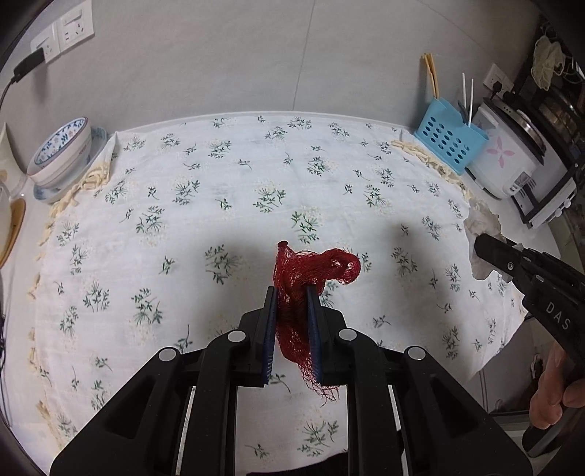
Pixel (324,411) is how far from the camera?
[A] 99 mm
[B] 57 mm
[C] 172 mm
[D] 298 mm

C

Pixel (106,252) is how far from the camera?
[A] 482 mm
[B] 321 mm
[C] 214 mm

C

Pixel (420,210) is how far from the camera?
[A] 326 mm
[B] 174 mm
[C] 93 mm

A

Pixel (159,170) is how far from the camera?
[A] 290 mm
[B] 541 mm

A

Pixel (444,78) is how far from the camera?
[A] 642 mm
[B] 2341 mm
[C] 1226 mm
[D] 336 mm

D

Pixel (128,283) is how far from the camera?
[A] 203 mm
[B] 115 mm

A

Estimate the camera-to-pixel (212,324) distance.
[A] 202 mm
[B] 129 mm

A

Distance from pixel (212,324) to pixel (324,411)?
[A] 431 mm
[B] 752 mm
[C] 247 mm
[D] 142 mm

D

